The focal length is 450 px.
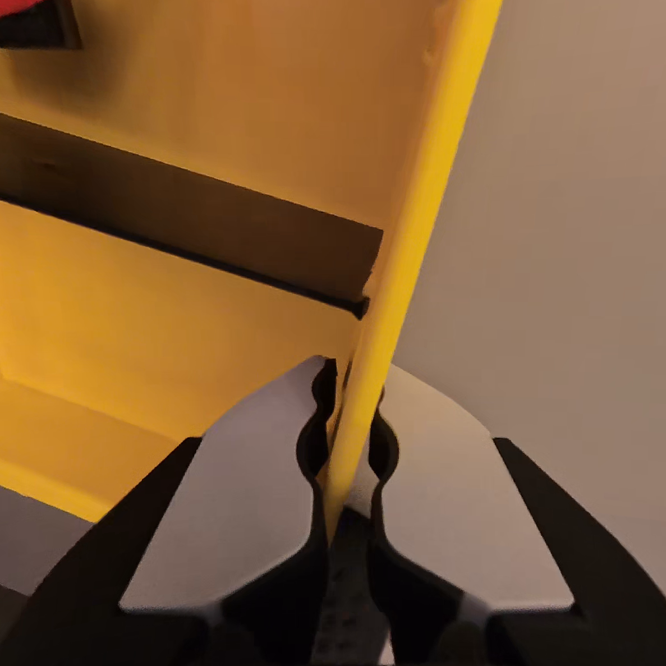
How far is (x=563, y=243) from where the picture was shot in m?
0.15

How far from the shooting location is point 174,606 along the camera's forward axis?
2.39 inches

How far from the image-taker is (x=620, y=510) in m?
0.18

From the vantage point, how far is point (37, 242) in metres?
0.20

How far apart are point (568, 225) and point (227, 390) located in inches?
5.85

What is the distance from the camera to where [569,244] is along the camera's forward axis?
0.493 ft

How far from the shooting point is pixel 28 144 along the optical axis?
15.7 centimetres

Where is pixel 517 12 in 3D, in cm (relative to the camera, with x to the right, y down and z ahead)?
(5.1, -8.5, 13.3)

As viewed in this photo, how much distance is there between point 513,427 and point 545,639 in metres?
0.13

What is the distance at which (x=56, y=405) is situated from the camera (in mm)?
229

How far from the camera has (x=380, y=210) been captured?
0.16 m

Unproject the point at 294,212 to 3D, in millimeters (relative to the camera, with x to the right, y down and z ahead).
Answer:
(-12, -38, 158)

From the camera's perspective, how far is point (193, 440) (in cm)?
9.6

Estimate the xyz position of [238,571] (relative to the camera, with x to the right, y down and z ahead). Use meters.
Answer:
(-0.014, 0.037, 0.065)
